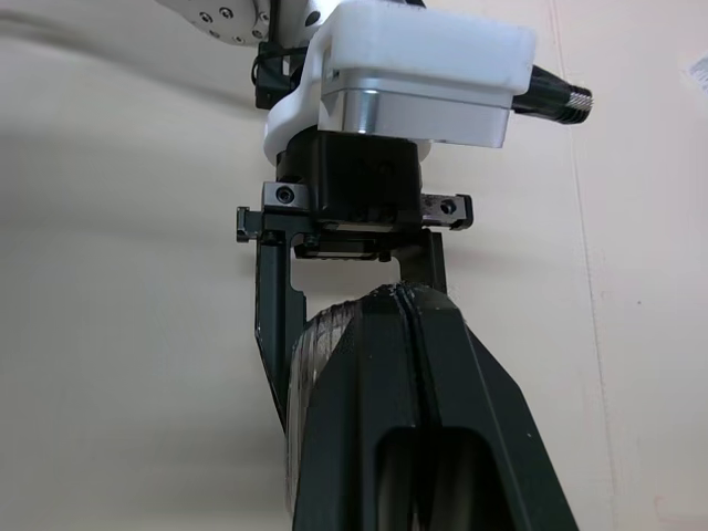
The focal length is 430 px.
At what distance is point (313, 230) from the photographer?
0.146 metres

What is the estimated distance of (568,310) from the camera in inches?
10.10

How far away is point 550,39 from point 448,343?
1.121ft

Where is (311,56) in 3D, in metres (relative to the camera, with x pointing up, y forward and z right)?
(0.054, 0.111, -0.012)

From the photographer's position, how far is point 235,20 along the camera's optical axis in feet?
0.604

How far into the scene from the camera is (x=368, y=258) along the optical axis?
0.181m

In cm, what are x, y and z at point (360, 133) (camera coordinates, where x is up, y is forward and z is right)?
(2.9, 9.4, 0.1)

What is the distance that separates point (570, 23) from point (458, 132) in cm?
31.8

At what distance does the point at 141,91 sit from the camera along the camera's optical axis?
0.228m

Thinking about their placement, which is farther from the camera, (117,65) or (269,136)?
(117,65)

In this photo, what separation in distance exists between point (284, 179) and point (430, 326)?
0.336ft

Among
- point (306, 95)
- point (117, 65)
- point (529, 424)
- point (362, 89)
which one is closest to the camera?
point (529, 424)

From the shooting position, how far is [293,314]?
14.1 cm

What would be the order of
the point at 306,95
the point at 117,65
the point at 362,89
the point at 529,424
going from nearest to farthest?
the point at 529,424, the point at 362,89, the point at 306,95, the point at 117,65

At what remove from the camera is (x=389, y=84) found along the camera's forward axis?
0.089m

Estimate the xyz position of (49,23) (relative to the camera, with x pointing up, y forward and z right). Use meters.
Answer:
(0.130, 0.228, -0.164)

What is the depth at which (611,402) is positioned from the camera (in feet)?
0.791

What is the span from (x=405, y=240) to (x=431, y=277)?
0.021 metres

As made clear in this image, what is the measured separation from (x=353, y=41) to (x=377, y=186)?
0.200 feet

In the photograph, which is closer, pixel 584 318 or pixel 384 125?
pixel 384 125

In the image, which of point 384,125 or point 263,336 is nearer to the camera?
point 384,125

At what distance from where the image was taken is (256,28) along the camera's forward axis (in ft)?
0.607
